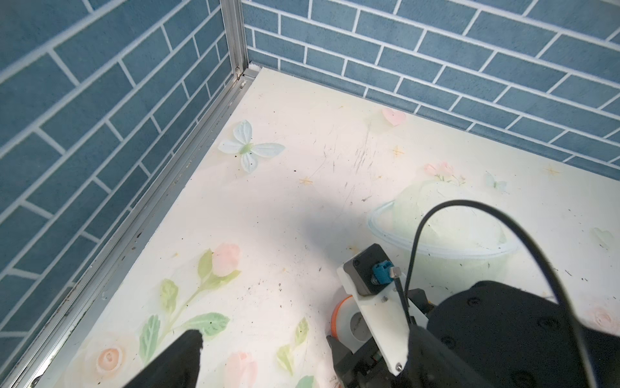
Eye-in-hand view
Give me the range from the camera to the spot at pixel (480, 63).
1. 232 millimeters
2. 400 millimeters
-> 2
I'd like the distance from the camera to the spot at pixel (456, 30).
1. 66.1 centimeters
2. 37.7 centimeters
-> 2
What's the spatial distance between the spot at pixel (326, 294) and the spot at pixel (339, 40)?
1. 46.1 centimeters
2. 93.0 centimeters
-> 1
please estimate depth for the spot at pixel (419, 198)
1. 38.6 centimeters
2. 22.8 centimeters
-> 1
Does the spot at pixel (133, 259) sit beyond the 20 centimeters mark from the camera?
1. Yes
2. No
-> 1
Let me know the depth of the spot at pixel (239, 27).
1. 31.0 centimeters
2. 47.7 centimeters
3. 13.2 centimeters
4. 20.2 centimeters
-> 2
